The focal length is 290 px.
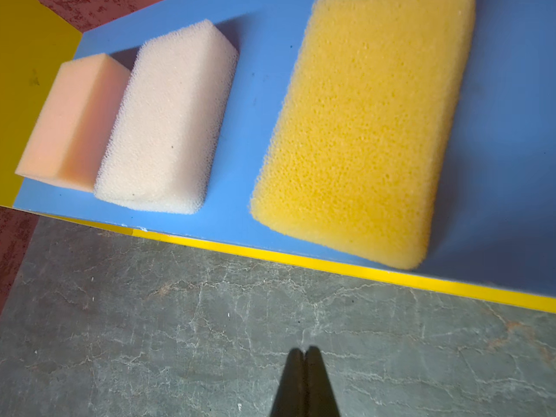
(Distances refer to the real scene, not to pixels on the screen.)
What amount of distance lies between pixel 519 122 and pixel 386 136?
53 mm

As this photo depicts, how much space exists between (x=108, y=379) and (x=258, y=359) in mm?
225

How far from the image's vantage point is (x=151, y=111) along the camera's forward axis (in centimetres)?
18.5

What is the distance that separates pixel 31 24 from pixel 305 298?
15.15 inches

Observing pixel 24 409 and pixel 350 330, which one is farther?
pixel 24 409

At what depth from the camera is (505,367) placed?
0.196 m

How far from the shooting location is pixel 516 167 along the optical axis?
10.0cm

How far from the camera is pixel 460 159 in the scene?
0.111 m

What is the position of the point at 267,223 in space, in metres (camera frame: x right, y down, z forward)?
(-0.004, 0.006, 0.131)

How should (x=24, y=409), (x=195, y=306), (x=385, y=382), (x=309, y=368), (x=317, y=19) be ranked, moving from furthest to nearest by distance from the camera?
(x=24, y=409)
(x=195, y=306)
(x=385, y=382)
(x=317, y=19)
(x=309, y=368)

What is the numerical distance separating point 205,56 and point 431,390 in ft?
0.879

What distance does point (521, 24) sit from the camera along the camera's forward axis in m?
0.111

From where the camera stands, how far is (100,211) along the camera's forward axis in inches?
9.17

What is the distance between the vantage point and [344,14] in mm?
128

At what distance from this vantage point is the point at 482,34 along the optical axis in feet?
0.389

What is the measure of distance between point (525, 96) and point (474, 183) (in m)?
0.037

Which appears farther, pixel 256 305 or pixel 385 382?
pixel 256 305

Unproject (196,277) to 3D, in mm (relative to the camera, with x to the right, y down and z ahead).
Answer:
(-96, 77, 361)

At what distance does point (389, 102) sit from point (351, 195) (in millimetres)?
36

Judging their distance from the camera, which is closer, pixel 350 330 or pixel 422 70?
pixel 422 70

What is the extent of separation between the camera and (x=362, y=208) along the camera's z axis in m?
0.102

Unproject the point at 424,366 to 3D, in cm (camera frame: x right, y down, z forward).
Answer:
(11.4, 11.4, 22.1)

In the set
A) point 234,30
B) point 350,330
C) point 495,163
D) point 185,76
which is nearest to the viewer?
point 495,163
